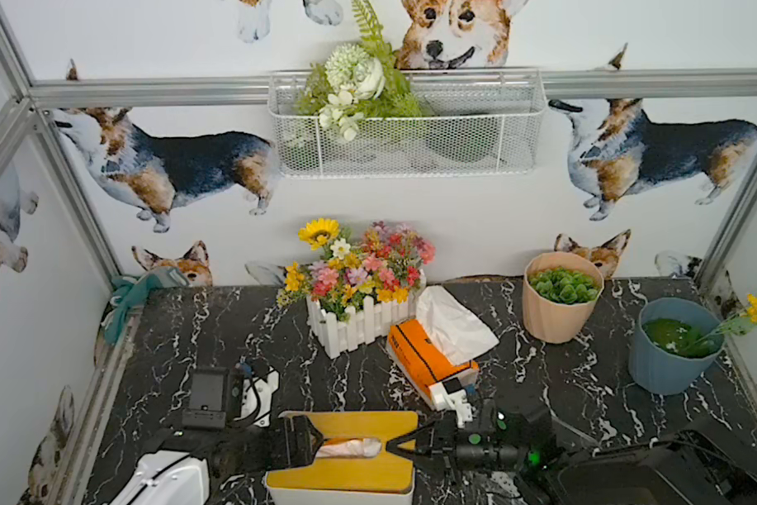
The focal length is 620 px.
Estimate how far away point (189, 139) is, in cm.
102.8
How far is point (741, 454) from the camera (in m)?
0.55
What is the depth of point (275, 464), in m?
0.79
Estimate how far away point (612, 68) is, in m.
0.96
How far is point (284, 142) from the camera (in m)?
0.90
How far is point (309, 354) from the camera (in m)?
1.13
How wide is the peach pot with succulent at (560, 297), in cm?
12.6
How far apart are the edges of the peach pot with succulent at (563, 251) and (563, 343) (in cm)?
16.7
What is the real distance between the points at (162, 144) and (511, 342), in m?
0.70
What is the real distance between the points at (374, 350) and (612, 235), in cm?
51.7
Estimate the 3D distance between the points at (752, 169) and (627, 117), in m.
0.26
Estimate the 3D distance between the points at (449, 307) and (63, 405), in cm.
67.8
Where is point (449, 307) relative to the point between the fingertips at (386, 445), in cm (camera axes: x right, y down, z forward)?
10.4, -20.3, 17.6
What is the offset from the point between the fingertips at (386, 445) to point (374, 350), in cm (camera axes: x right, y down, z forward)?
-2.5, -12.7, 27.9
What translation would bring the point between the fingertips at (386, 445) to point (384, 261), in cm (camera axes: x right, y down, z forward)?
-0.6, -28.0, 18.0
